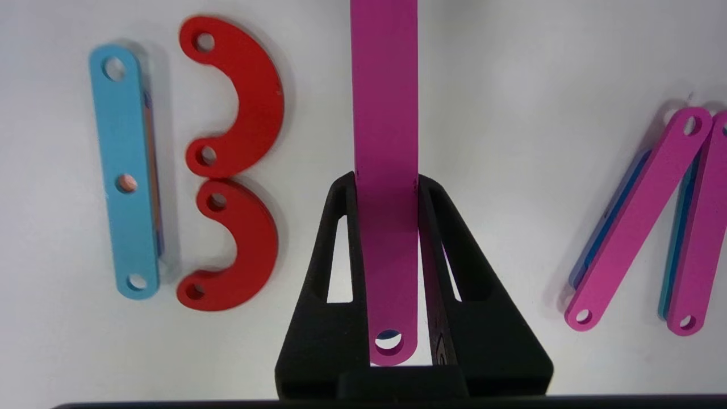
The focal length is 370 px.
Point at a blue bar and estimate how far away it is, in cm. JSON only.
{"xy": [125, 170], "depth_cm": 16.6}
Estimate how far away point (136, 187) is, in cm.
17.0
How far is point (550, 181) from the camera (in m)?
0.194
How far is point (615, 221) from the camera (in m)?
0.193
